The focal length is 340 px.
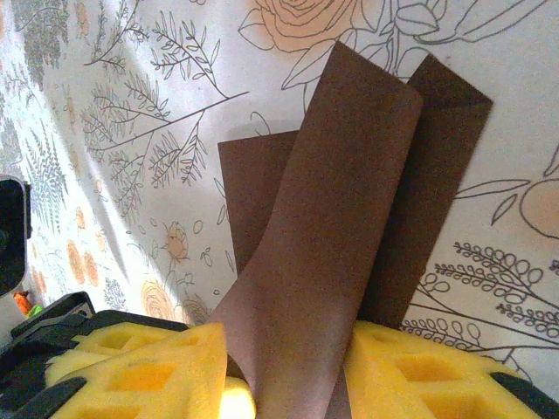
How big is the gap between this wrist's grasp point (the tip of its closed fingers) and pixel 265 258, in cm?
2.3

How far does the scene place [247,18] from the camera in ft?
0.323

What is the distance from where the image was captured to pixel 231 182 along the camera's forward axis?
0.116m

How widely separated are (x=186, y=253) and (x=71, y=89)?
0.478 ft

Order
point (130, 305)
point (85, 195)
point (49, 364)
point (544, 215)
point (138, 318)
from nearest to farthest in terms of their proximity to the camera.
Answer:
point (544, 215)
point (49, 364)
point (138, 318)
point (130, 305)
point (85, 195)

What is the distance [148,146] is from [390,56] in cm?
11.8

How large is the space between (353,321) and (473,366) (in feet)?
0.088

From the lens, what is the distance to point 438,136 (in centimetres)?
6.9

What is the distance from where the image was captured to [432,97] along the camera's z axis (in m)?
0.068

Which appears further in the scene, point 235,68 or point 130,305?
point 130,305

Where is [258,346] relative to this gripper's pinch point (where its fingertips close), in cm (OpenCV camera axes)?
(-0.8, 0.4, 0.6)

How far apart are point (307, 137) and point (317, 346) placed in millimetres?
52

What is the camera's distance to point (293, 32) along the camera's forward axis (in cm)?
8.8

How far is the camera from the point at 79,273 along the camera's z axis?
11.09 inches

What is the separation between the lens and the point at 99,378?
2.51 inches

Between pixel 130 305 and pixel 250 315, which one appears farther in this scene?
pixel 130 305

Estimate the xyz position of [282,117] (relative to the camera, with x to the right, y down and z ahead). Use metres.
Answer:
(0.000, -0.026, 0.096)

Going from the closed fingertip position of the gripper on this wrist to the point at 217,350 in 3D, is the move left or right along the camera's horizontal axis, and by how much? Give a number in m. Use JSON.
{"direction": "left", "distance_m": 0.017}

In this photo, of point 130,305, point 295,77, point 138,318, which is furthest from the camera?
point 130,305

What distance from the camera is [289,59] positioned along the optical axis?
9.1cm

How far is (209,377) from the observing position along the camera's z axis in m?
0.075

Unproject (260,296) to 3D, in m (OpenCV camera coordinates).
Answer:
(-0.006, 0.025, 0.097)

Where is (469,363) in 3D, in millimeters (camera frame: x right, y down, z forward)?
(37, 30, 66)

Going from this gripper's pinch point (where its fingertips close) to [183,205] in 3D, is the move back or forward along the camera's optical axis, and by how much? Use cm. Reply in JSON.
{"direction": "forward", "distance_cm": 5.0}

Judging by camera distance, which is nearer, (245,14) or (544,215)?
(544,215)

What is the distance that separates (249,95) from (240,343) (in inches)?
2.98
